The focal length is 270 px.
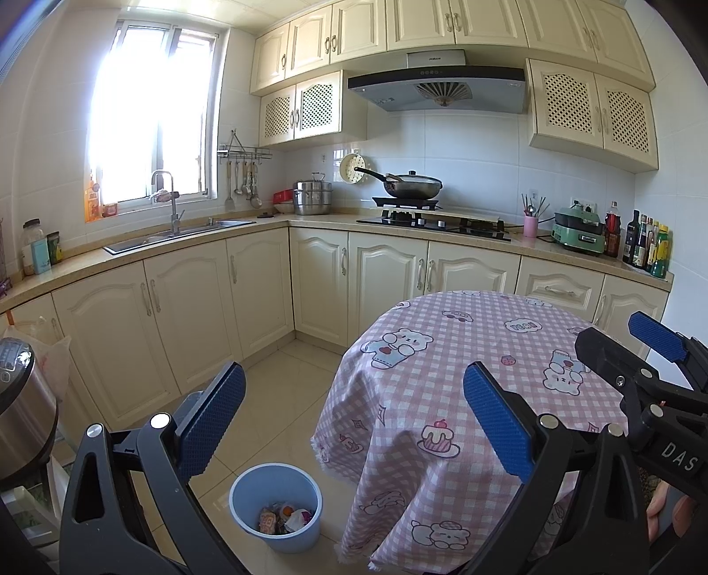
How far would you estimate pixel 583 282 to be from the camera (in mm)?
822

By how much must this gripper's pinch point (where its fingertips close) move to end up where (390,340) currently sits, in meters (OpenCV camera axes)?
(0.061, 0.053, 0.320)

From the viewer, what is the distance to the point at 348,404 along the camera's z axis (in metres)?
0.44

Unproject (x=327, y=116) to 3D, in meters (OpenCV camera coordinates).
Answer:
(-0.170, -1.074, 1.472)

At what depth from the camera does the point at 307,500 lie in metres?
0.63

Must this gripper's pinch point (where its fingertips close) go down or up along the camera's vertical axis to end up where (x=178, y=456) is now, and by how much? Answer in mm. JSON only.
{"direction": "down", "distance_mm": 21}

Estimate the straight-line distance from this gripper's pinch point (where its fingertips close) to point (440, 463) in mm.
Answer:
206

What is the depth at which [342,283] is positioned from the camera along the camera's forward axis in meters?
1.45

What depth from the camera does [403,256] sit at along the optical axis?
1.22m

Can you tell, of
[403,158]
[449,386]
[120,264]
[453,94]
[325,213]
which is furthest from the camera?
[325,213]

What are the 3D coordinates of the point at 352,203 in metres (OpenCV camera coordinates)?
(-0.013, -0.608, 1.908)

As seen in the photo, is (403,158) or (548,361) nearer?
(548,361)

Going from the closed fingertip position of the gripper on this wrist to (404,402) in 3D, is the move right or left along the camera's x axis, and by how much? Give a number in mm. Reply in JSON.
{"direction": "right", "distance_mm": 62}

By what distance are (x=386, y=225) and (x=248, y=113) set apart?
144.2 centimetres

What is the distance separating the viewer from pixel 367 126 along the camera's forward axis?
167.7 centimetres

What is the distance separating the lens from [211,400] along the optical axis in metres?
0.09

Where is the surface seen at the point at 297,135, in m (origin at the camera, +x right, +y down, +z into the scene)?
(-0.388, -1.041, 1.627)

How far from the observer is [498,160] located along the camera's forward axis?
132.5 cm

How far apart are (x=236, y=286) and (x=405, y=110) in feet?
4.94

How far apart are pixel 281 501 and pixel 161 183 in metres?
1.75

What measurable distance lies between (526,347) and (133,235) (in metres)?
1.78

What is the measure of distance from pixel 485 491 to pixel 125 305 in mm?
1181

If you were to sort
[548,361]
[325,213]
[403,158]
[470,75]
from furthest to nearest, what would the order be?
[325,213] > [403,158] > [470,75] > [548,361]

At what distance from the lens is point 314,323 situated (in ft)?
5.42

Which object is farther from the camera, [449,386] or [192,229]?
[192,229]

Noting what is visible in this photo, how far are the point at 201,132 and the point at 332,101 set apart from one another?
961 millimetres

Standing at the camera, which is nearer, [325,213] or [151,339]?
[151,339]
